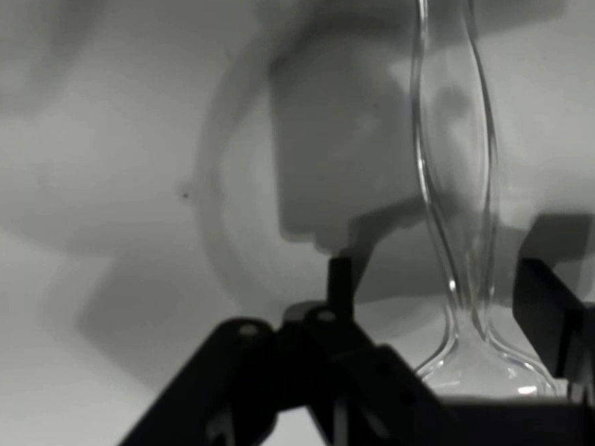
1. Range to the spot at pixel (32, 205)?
6.4 in
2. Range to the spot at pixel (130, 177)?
6.2 in
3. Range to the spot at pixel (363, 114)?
5.6 in
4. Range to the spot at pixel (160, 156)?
6.0 in
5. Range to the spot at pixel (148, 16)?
5.5 in
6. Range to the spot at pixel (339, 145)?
5.8 in
